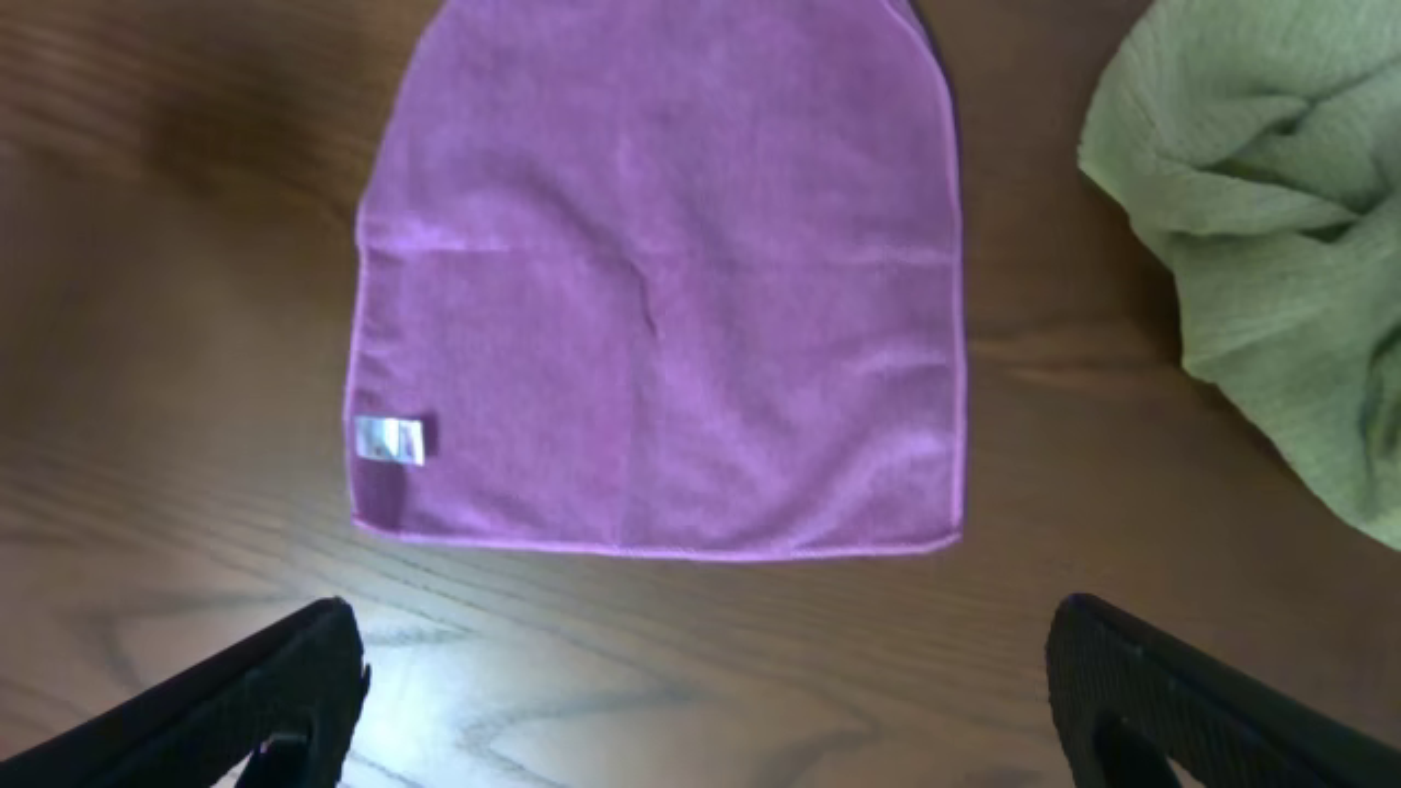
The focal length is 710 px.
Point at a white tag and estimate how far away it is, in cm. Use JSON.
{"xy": [392, 441], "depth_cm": 34.6}
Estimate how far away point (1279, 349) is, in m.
0.32
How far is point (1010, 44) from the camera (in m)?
0.36
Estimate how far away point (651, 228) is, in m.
0.35
